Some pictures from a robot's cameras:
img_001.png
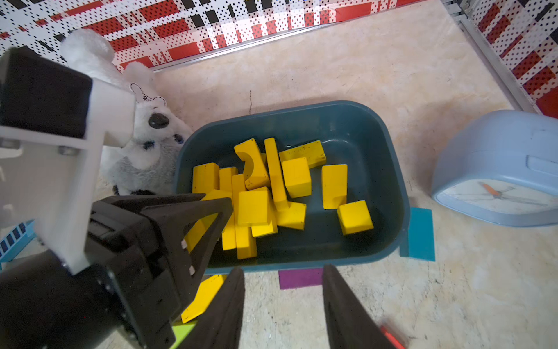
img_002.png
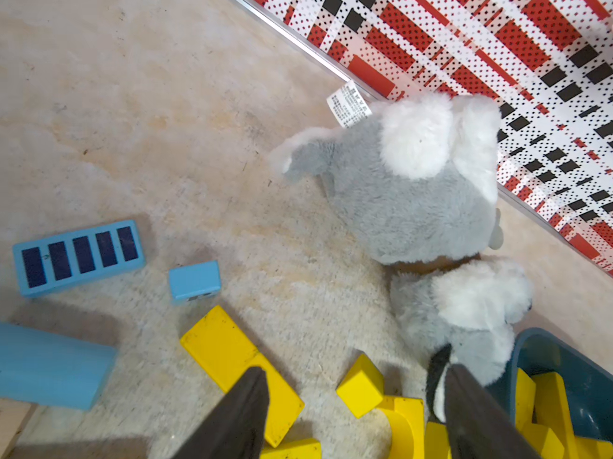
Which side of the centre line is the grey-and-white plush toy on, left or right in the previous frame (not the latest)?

left

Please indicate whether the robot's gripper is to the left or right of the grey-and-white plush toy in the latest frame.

left

